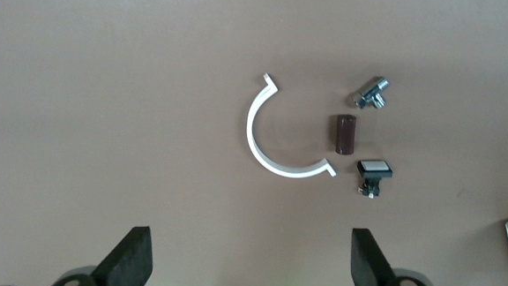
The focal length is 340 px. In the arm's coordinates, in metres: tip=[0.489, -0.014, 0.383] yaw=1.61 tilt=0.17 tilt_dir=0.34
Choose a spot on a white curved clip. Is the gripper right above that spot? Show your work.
White curved clip: pixel (314, 169)
Spot straight below the gripper: (253, 96)
Gap right in the picture ~ 0.098 m
Gap up in the picture ~ -0.123 m
Picture right, in the arm's axes = (cos(yaw), sin(yaw)) = (cos(1.61), sin(1.61)) = (-0.039, 0.999)
Picture up, in the arm's axes = (-sin(yaw), cos(yaw)) = (-0.999, -0.039)
Move = gap right * picture right + gap up * picture up = 0.098 * (-0.039, 0.999) + (-0.123) * (-0.999, -0.039) = (0.119, 0.103) m
New position = tip + move = (0.489, -0.014) + (0.119, 0.103) = (0.608, 0.089) m
Length of the move = sqrt(0.119**2 + 0.103**2) = 0.157 m
Lined up (within 0.02 m)? 0.157 >= 0.02, so no
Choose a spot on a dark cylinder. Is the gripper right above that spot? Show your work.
Dark cylinder: pixel (345, 121)
Spot straight below the gripper: (253, 96)
Gap right in the picture ~ 0.144 m
Gap up in the picture ~ -0.038 m
Picture right, in the arm's axes = (cos(yaw), sin(yaw)) = (cos(1.61), sin(1.61)) = (-0.039, 0.999)
Picture up, in the arm's axes = (-sin(yaw), cos(yaw)) = (-0.999, -0.039)
Move = gap right * picture right + gap up * picture up = 0.144 * (-0.039, 0.999) + (-0.038) * (-0.999, -0.039) = (0.032, 0.145) m
New position = tip + move = (0.489, -0.014) + (0.032, 0.145) = (0.521, 0.131) m
Length of the move = sqrt(0.032**2 + 0.145**2) = 0.148 m
Lined up (within 0.02 m)? 0.148 >= 0.02, so no
